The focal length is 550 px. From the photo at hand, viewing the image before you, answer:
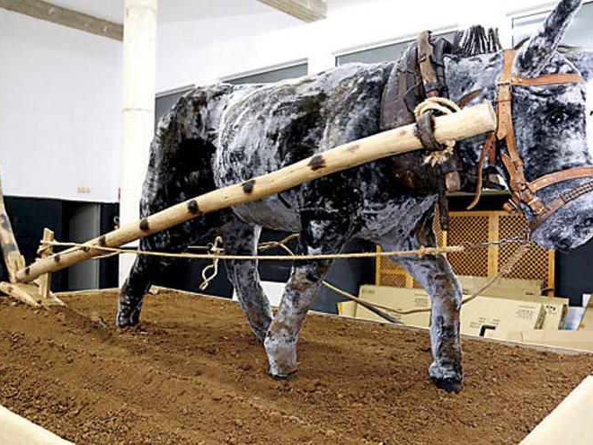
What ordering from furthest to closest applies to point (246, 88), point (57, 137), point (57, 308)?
point (57, 137)
point (57, 308)
point (246, 88)

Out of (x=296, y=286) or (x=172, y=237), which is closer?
(x=296, y=286)

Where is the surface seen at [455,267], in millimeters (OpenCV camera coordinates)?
(1543, 435, 5366)

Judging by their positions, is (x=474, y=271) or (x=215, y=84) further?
(x=474, y=271)

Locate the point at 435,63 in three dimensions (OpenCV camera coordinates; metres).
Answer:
(0.37, -0.43, 1.49)

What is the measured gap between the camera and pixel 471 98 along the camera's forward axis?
1449 mm

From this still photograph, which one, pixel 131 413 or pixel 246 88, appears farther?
pixel 246 88

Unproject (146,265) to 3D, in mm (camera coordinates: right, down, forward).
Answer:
(-689, 198, 2505)

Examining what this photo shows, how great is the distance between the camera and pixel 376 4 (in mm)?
5095

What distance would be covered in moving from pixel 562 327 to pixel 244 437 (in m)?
3.94

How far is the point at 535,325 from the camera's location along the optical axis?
4125 millimetres

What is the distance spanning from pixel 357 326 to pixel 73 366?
134cm

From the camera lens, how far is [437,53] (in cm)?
150

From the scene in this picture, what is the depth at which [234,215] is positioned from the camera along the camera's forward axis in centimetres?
243

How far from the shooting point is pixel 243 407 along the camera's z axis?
4.93 feet

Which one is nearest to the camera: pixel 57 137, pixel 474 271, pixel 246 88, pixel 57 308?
pixel 246 88

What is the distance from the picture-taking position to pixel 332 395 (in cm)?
165

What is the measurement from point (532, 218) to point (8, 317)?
2392 mm

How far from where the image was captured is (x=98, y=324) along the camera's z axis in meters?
2.55

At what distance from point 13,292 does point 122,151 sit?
1.39 m

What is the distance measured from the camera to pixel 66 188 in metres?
7.07

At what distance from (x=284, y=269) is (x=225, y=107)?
3.86 meters

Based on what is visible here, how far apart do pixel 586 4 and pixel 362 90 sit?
11.4 ft
